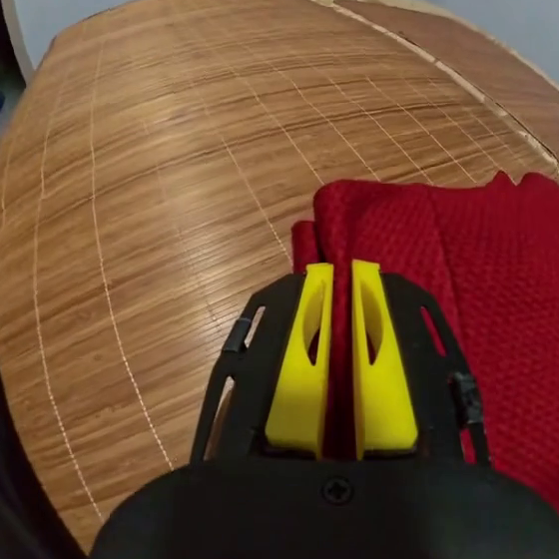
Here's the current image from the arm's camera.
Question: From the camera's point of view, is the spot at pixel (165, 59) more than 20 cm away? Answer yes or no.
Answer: yes

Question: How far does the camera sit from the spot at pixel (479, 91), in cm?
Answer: 39.0 cm

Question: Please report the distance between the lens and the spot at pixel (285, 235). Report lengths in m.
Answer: 0.230 m

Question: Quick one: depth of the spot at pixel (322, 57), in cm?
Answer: 38.7 cm

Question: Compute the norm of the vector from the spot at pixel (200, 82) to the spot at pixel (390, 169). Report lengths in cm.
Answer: 29.6 cm

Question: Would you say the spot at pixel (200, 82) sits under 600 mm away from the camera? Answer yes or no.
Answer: yes

